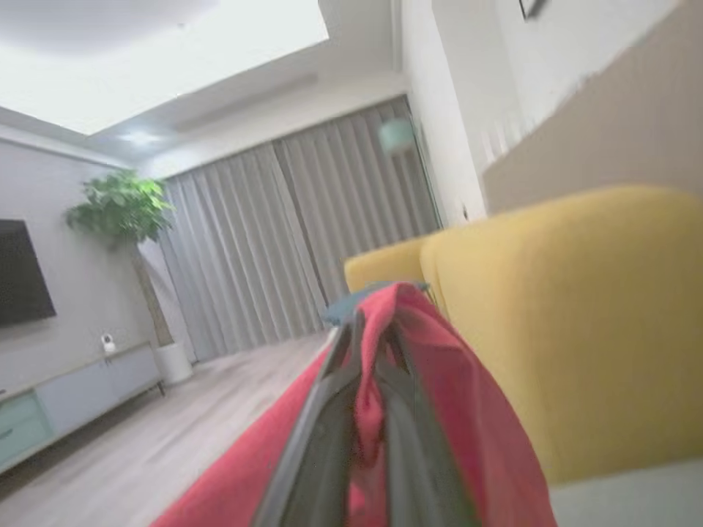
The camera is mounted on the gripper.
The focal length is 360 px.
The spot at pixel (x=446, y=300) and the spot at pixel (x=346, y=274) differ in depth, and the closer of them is the spot at pixel (x=446, y=300).
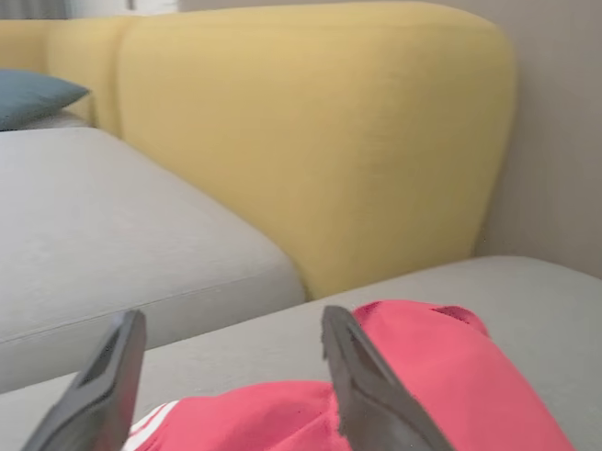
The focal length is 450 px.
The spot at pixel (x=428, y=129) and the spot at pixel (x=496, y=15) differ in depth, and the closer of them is the spot at pixel (x=428, y=129).
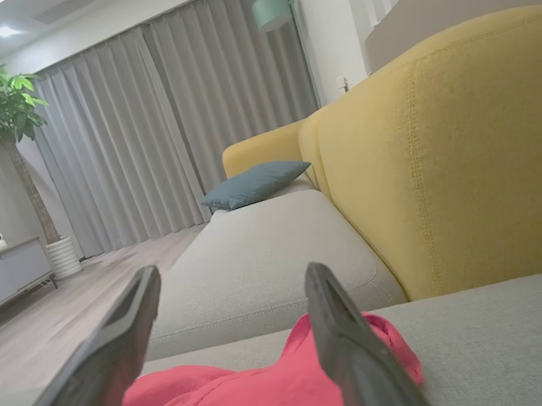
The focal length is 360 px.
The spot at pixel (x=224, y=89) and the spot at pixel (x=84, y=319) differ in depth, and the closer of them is the spot at pixel (x=84, y=319).
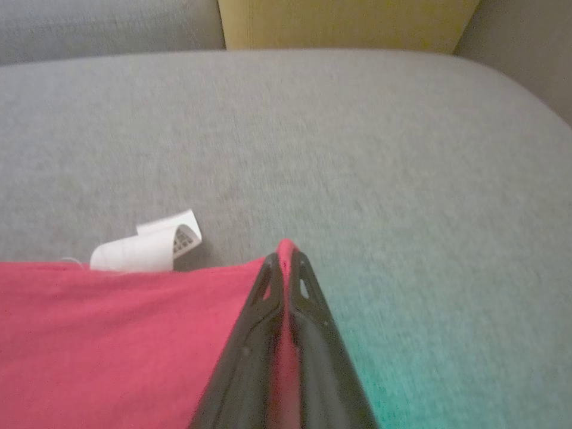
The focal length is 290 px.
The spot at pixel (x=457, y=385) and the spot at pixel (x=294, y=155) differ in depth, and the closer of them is the spot at pixel (x=457, y=385).
